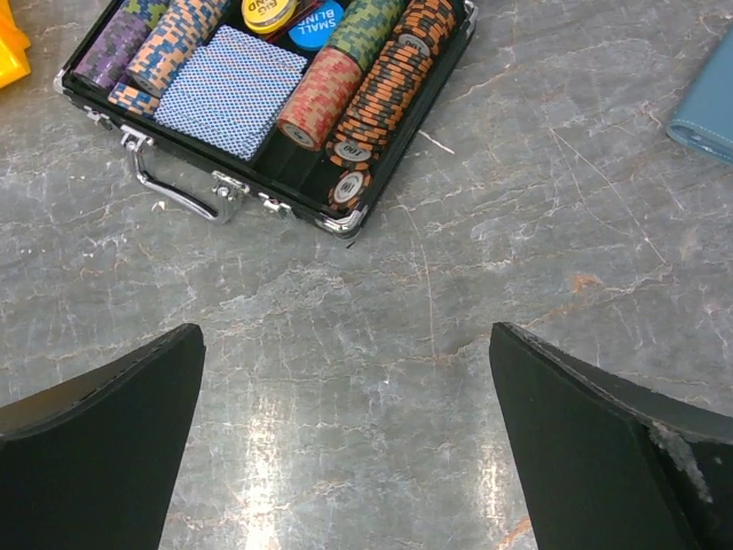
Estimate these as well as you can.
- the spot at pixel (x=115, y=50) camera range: 399 millimetres
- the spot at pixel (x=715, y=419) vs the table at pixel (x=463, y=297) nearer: The spot at pixel (x=715, y=419)
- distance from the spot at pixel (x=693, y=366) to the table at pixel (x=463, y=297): 152 millimetres
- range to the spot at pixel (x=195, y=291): 383 millimetres
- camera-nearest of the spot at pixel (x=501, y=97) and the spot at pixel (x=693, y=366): The spot at pixel (x=693, y=366)
